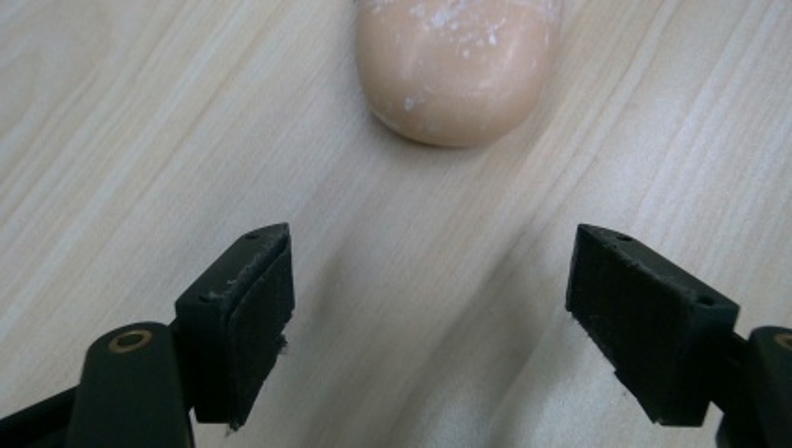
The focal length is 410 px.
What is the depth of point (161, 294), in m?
0.122
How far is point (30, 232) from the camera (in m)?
0.126
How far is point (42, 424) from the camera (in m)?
0.057
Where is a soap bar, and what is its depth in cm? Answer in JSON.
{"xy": [454, 55], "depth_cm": 10.2}
